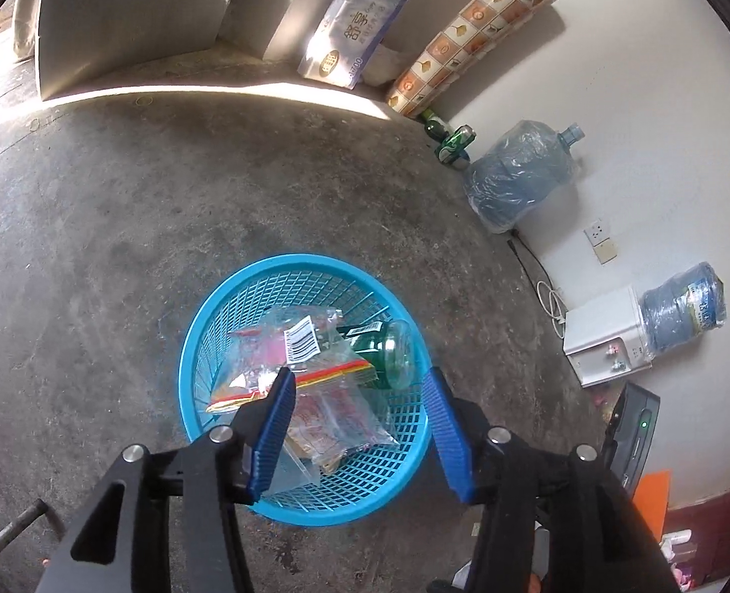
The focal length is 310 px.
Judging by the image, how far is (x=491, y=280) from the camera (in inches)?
33.54

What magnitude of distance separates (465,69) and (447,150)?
324 mm

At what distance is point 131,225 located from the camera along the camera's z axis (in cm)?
37.5

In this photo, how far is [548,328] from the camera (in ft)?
3.222

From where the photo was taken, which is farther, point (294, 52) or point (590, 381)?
point (590, 381)

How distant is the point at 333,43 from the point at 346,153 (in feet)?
1.251

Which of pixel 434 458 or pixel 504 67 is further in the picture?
pixel 504 67

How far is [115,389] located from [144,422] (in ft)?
0.193

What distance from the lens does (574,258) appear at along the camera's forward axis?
1.052 meters

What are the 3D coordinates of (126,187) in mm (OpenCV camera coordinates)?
(-403, -189, 385)

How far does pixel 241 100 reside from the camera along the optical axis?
1.953 ft

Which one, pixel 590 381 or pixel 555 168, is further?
pixel 590 381

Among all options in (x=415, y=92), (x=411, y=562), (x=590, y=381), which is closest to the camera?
(x=411, y=562)

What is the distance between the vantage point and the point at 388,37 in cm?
82.2

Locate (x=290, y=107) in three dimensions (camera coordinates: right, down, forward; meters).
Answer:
(-0.189, -0.489, 0.672)

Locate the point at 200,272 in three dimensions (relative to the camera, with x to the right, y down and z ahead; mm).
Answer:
(-248, -37, 421)

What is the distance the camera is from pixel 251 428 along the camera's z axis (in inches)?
3.18

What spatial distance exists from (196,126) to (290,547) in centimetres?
78.3

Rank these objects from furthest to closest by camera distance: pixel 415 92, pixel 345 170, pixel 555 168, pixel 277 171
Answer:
pixel 415 92 > pixel 555 168 > pixel 345 170 > pixel 277 171

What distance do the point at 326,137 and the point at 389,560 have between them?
925 mm

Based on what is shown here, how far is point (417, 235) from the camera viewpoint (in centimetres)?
73.3

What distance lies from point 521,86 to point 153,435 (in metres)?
1.369

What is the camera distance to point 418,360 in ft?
1.039
